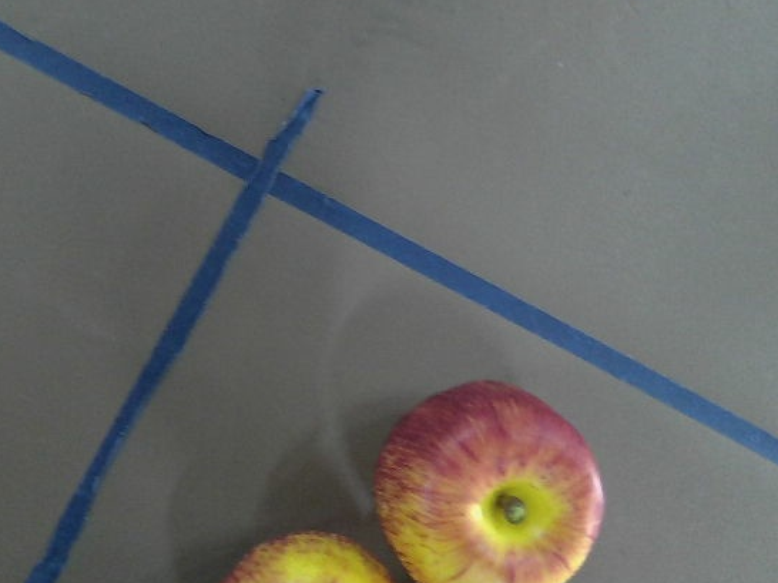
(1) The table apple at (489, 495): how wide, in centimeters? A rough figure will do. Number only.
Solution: 7
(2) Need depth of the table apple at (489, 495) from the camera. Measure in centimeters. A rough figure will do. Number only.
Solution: 20
